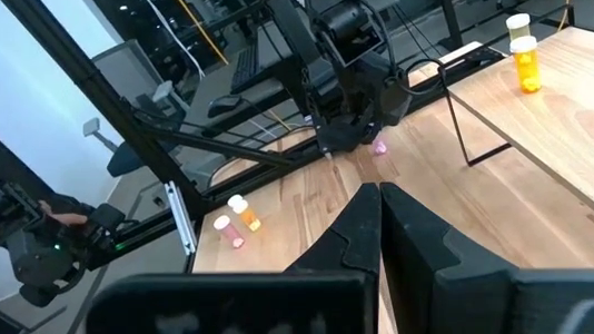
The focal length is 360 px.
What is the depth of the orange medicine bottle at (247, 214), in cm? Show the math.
Physical size ≈ 7.5 cm
Endpoints: (232, 197), (259, 227)
Apparent size = √((259 − 232)² + (227 − 197)²) = 40 px
Distance = focal length × physical size ÷ apparent size = 360 × 7.5 ÷ 40 = 67.5 cm
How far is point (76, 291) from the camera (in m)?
2.394
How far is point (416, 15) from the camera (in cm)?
373.5
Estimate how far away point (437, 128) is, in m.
0.703
